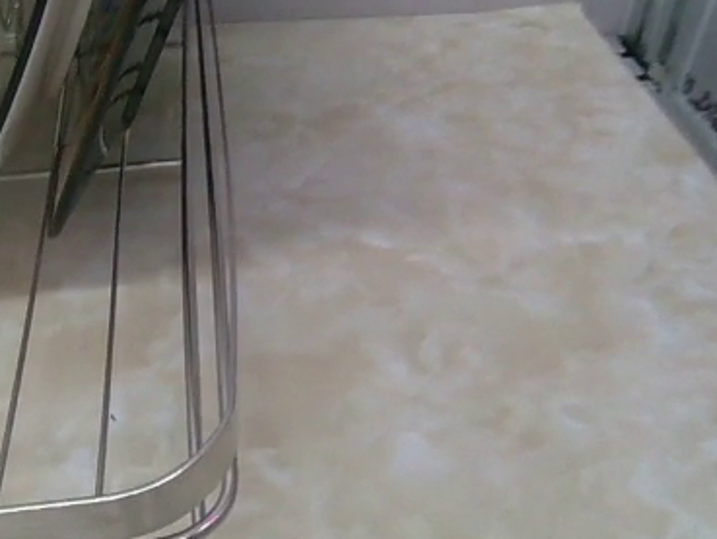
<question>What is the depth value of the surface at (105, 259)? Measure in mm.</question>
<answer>approx. 328 millimeters</answer>
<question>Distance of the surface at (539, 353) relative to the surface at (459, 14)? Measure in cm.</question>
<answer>approx. 28.7 centimeters</answer>
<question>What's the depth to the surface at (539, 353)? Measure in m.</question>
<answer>approx. 0.302 meters</answer>
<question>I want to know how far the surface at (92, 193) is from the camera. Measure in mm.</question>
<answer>approx. 358 millimeters</answer>
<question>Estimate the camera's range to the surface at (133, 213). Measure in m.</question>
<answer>approx. 0.350 meters</answer>
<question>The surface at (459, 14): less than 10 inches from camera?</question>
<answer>no</answer>
